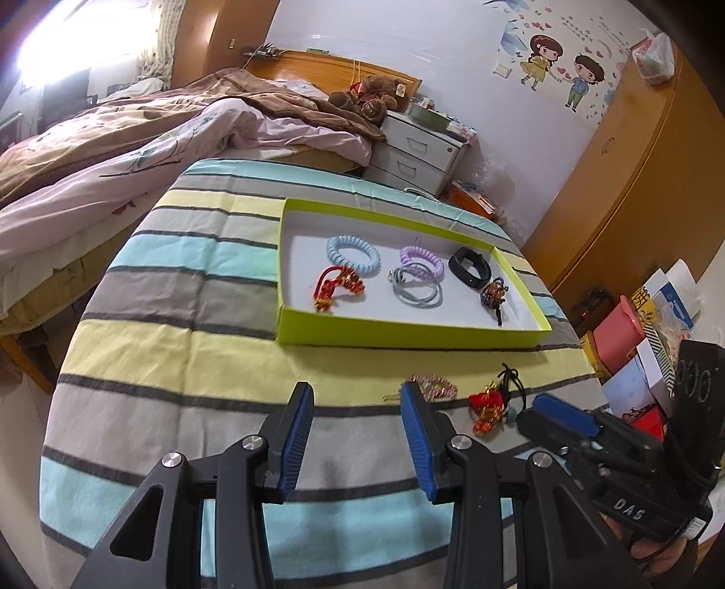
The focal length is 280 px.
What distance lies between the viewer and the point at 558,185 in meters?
1.229

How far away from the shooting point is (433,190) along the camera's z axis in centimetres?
122.6

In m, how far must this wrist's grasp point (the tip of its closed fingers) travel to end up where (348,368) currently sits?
0.056

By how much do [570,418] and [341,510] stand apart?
0.170 meters

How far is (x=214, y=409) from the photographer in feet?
0.446

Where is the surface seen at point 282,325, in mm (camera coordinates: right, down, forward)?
(-48, 5, 167)

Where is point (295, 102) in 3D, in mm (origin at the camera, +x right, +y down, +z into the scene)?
(-302, -1019, 1005)

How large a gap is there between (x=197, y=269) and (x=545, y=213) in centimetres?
182.6

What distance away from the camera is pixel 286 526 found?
10.8 cm

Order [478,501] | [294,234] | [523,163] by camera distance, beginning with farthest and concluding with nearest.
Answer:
[523,163] > [294,234] > [478,501]

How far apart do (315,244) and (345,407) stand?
16.1 centimetres

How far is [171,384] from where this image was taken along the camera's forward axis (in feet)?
0.432

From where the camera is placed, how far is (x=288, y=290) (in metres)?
0.213

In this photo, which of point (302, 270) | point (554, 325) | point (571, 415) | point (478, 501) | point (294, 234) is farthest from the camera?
point (554, 325)

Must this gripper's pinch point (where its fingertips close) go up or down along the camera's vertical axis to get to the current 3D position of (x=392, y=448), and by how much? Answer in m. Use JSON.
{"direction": "down", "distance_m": 0.046}

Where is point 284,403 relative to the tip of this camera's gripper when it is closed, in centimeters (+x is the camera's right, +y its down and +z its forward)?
(-4.4, 1.6, 2.4)

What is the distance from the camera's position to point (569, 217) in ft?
3.169

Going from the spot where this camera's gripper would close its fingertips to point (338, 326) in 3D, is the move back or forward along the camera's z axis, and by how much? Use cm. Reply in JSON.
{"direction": "forward", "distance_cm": 4.5}

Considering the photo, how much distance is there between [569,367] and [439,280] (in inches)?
8.42

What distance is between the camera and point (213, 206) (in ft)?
0.836

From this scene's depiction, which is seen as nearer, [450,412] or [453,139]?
[450,412]

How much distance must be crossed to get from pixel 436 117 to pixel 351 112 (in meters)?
0.432

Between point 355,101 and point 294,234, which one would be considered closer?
point 294,234

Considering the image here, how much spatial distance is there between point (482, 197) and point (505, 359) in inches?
60.36

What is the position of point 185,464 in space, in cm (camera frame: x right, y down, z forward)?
(-5.2, 4.4, 6.3)

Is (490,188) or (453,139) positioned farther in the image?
(490,188)

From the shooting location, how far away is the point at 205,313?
17.1 cm
